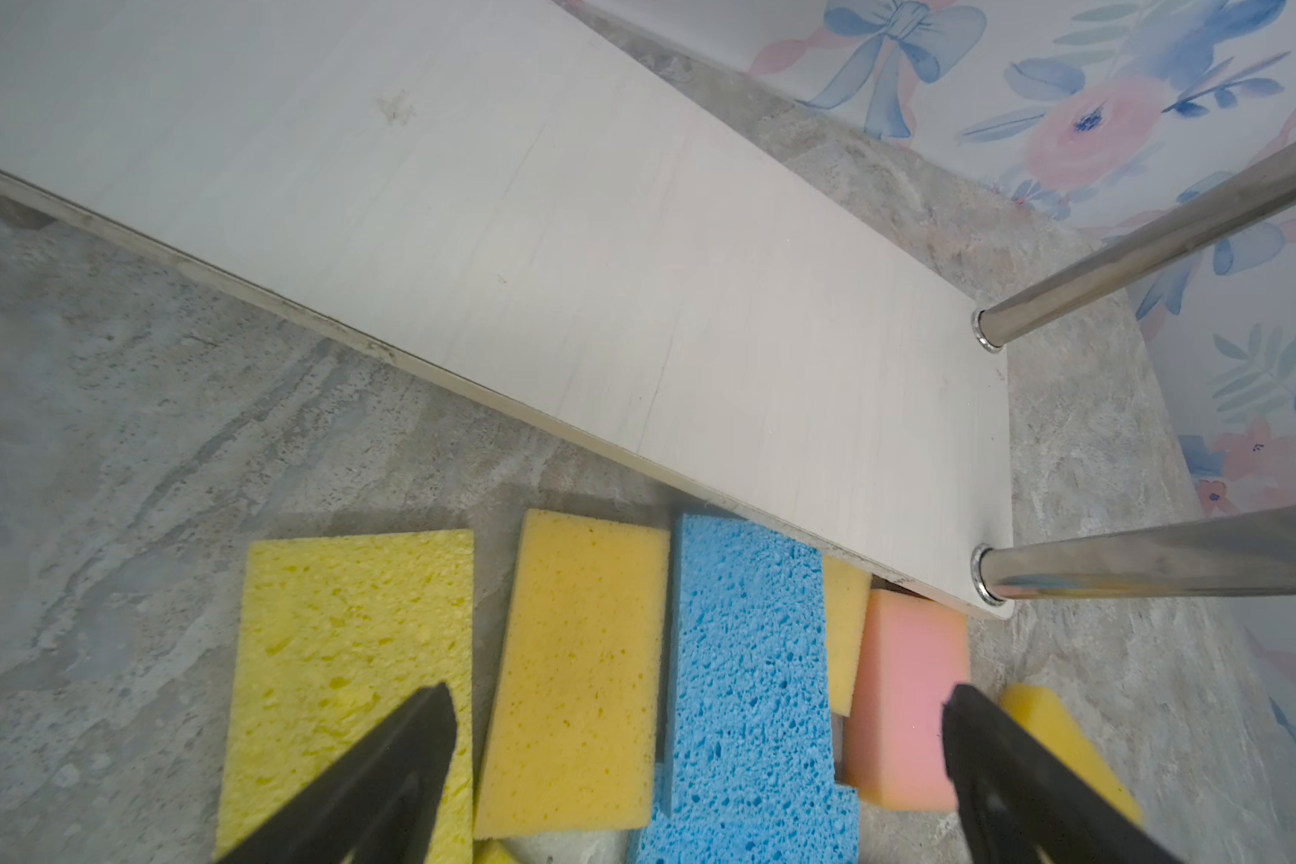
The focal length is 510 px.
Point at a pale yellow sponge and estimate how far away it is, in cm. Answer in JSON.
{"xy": [574, 717], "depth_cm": 21.1}
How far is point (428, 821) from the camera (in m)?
0.084
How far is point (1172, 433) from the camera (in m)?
0.589
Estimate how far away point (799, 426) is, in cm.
25.4
